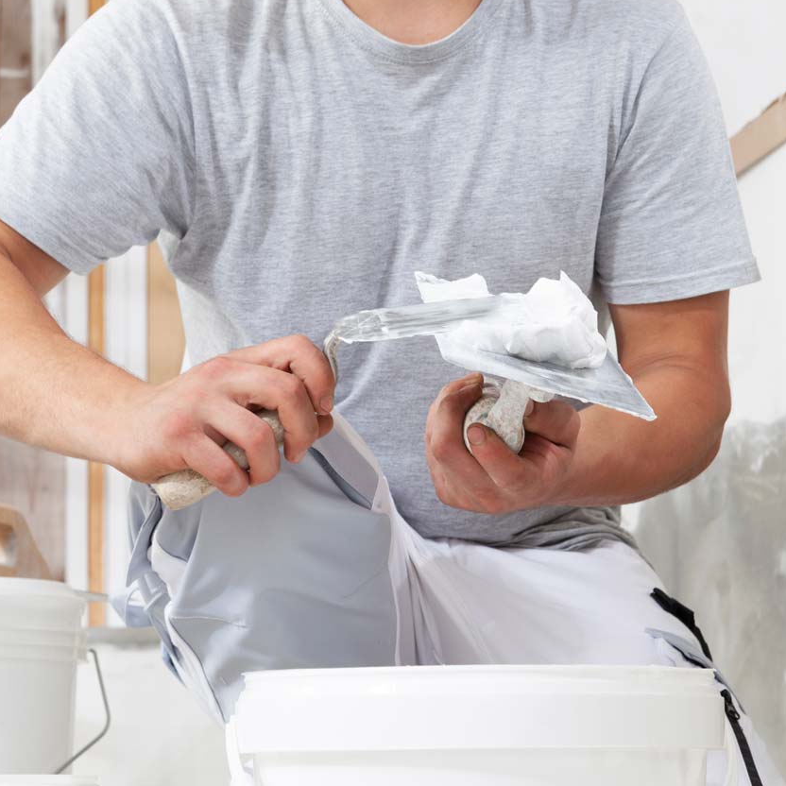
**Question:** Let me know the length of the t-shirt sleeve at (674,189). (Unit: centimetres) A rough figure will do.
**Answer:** 23 centimetres.

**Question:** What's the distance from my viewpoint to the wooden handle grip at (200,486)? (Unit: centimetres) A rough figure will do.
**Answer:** 124 centimetres.

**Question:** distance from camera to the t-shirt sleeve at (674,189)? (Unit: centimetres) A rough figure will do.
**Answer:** 163 centimetres.

